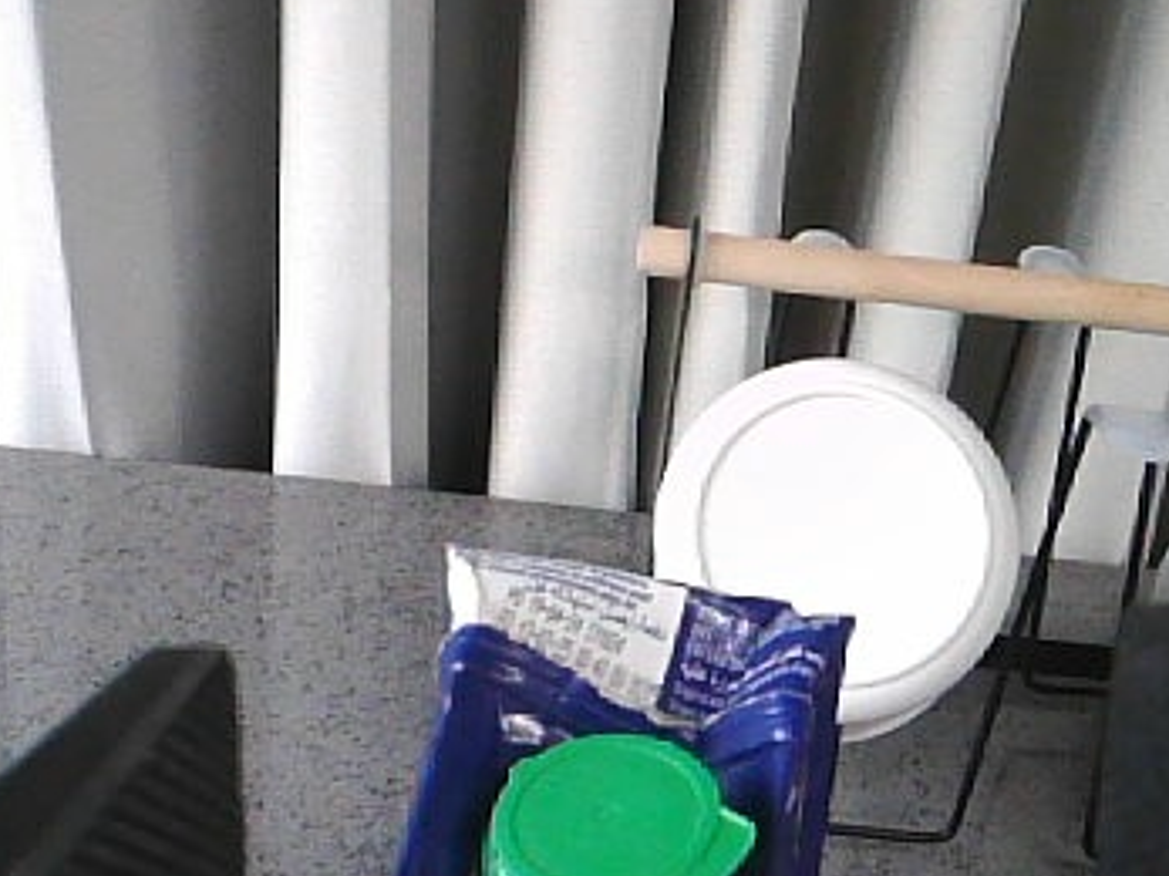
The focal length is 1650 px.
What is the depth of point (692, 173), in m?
0.58
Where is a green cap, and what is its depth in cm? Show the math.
Location: (618, 837)
Edges: (486, 854), (746, 854)
Span in the image = 746 - 486 = 260 px
Physical span: about 3.4 cm
Depth = focal length * physical span / span in the image = 1650 * 3.4 / 260 = 21.6 cm
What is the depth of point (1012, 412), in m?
0.63
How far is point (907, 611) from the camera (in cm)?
38.5
